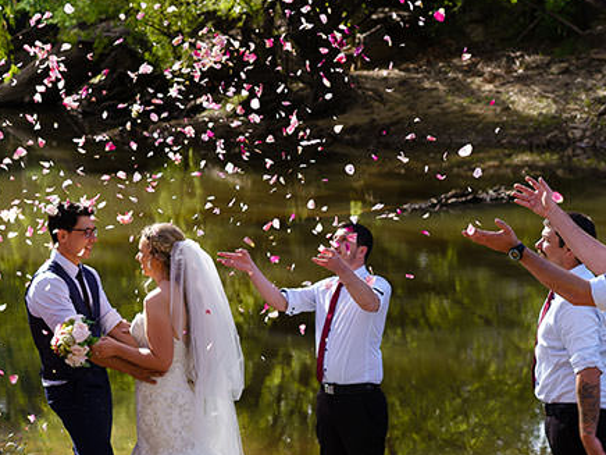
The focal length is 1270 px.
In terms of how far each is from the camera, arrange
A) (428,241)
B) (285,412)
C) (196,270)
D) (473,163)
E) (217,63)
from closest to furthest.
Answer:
(196,270) → (285,412) → (217,63) → (428,241) → (473,163)

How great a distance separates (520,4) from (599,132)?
6.99m

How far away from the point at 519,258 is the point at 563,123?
20020 millimetres

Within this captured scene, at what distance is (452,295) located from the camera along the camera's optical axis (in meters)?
15.1

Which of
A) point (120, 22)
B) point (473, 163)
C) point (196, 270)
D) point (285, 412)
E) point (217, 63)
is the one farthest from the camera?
point (120, 22)

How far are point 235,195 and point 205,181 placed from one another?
1891 mm

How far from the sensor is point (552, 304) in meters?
6.42

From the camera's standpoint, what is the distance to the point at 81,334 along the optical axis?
6.23 meters

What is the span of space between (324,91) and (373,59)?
11.0 feet

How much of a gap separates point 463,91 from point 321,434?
21.6m

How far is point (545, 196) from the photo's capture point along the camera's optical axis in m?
5.46

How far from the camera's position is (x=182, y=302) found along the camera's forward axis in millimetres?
6460

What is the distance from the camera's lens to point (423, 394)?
37.4 ft

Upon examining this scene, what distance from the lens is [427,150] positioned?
84.6ft

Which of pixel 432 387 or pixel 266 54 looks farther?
pixel 266 54

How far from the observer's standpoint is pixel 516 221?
19.8 meters

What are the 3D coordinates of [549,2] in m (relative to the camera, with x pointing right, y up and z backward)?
(5.37, 4.94, -28.56)

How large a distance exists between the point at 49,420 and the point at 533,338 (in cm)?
519

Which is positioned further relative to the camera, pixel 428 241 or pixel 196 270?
pixel 428 241

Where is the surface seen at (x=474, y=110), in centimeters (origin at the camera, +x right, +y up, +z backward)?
(351, 241, -2668)

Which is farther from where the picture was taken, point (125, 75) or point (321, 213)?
point (125, 75)

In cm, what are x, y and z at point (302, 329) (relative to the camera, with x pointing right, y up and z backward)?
(-1, -102, -1283)

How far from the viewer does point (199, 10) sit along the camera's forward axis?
23.5 m
